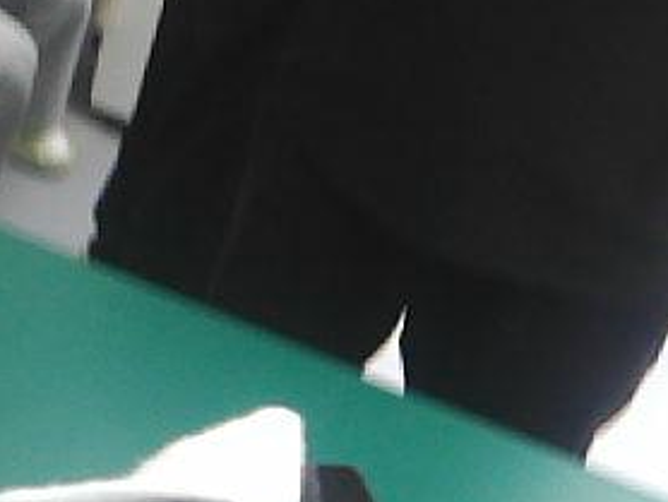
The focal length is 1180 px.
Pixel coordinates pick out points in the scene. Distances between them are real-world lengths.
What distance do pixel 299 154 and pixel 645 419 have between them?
1203 millimetres

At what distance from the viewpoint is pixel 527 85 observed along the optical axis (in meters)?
0.773

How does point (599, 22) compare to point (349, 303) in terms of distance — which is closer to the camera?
point (599, 22)

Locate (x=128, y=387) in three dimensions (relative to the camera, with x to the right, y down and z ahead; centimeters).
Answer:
(-13.5, 9.0, 77.3)

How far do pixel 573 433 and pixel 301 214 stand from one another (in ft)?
0.906

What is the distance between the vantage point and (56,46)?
196.9cm

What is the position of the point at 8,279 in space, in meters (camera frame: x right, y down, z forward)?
(-0.227, 0.020, 0.817)

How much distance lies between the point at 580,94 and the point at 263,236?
0.313 m

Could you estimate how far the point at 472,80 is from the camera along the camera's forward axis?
78.9 centimetres

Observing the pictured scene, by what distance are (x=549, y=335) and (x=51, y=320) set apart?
36.1 centimetres

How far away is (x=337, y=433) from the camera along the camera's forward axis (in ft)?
2.589

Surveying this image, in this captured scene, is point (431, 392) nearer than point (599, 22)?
No

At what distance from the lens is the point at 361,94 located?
0.850m

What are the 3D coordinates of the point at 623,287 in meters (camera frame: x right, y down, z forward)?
(0.199, 0.025, 0.835)

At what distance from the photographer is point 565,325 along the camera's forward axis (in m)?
0.879

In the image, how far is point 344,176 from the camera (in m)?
0.885

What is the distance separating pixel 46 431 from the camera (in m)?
0.727

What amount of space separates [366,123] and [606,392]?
0.285 m

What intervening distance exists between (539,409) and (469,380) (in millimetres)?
57

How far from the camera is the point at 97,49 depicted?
90.33 inches
